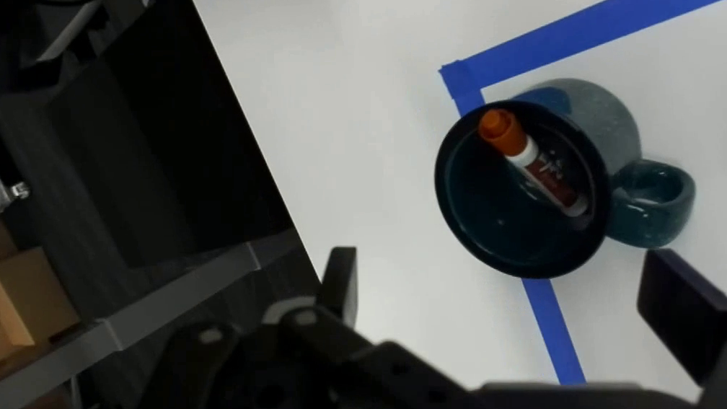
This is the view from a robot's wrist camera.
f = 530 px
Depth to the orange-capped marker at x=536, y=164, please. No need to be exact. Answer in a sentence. Its depth is about 280 mm.
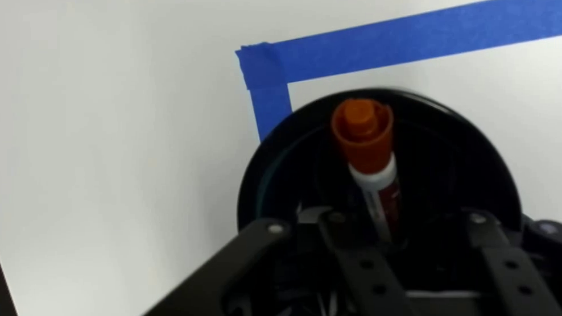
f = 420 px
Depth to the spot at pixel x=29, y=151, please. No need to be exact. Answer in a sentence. Its depth is about 309 mm.
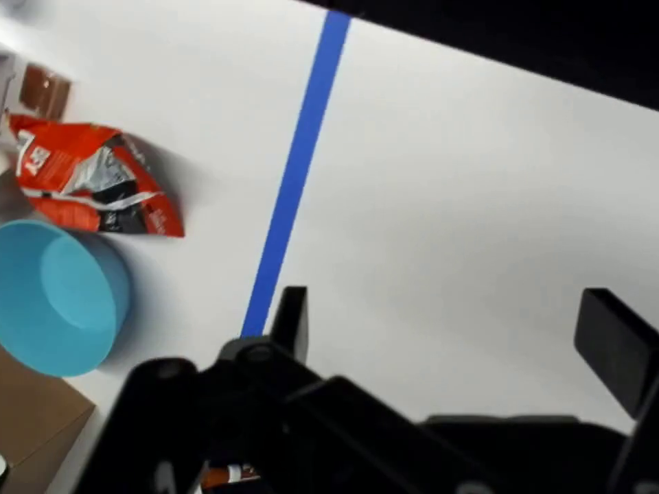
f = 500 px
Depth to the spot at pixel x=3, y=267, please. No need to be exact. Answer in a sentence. Its depth is about 557 mm.
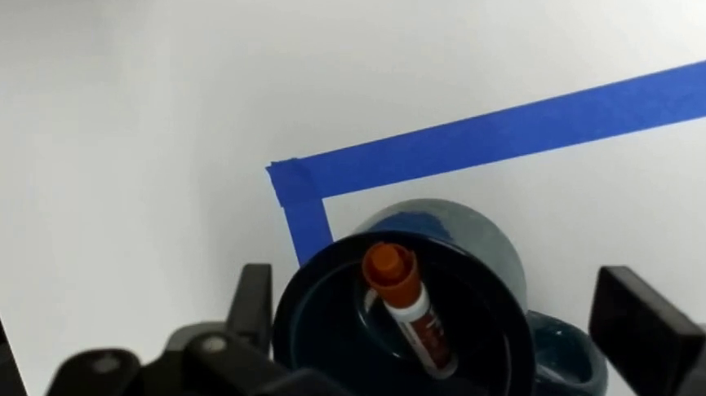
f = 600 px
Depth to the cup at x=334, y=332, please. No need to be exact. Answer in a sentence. Its depth is about 276 mm.
